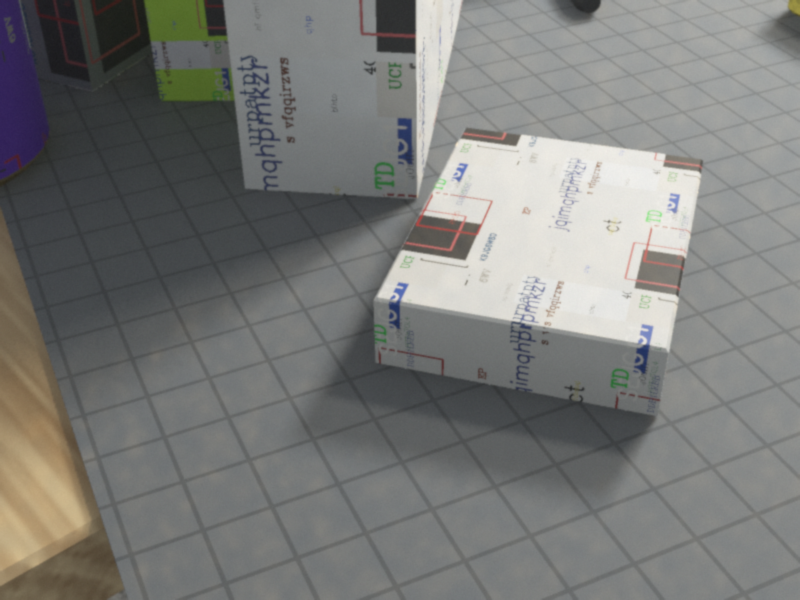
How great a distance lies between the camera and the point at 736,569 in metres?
0.244

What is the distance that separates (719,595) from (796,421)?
61 mm

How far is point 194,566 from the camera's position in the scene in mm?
246

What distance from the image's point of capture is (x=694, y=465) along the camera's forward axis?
268 millimetres

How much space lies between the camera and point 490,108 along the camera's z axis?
411 mm

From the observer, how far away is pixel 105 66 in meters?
0.427

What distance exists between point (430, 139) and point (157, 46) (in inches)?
4.14

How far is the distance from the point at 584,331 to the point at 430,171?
12.0cm

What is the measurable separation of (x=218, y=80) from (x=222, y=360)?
0.490 feet

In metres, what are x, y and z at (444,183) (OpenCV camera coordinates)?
(0.013, -0.034, 0.329)

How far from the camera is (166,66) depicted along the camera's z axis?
41.0 centimetres

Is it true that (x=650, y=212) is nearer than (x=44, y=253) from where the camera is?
Yes

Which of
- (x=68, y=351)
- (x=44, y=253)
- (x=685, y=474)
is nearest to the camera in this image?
(x=685, y=474)

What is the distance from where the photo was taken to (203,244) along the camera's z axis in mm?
345

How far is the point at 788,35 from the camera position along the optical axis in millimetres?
457

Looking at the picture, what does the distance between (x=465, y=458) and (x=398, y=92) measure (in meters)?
0.123

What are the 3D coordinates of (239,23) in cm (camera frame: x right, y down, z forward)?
(-4.8, -8.2, 33.3)

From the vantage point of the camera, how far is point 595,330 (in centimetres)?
27.4

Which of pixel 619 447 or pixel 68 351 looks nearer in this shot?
pixel 619 447

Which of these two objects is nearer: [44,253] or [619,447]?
[619,447]

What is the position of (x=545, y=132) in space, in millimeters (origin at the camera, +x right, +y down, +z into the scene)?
(51, -59, 397)

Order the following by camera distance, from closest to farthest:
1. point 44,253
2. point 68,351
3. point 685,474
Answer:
point 685,474
point 68,351
point 44,253

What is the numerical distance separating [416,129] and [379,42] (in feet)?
0.099
